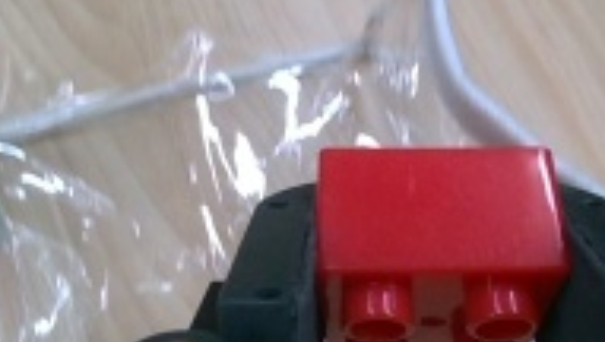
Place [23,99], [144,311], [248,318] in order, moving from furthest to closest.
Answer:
[23,99] > [144,311] > [248,318]

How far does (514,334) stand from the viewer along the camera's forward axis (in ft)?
0.255

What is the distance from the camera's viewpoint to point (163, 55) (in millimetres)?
330

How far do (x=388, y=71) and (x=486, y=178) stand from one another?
0.266 meters

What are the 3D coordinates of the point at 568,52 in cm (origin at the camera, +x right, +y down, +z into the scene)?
(14.5, -6.5, 36.4)

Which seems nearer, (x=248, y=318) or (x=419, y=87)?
(x=248, y=318)

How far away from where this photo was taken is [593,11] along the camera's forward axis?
0.379 meters

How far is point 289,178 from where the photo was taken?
0.311 metres

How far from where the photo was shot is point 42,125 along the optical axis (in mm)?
304

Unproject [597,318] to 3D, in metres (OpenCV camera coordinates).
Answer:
(0.031, 0.015, 0.069)

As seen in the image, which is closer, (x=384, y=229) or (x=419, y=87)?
(x=384, y=229)

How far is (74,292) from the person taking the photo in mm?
279

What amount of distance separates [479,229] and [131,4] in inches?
11.62

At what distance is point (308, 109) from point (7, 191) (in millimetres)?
133

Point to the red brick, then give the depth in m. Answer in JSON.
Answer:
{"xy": [438, 239], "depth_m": 0.077}

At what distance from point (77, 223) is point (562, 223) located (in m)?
0.246

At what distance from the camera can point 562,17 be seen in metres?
0.373

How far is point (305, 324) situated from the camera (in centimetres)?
7.2
